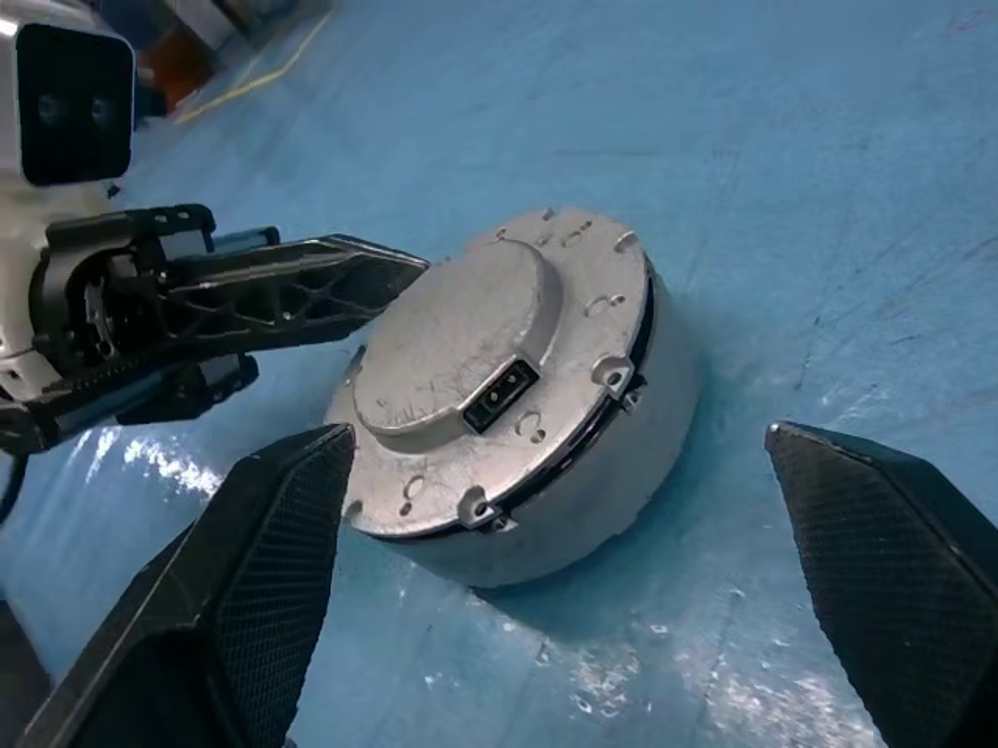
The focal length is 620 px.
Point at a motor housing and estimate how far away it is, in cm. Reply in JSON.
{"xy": [624, 454], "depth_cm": 12.3}
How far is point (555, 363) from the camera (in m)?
0.128
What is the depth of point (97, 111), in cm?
17.5
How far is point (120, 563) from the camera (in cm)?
27.2
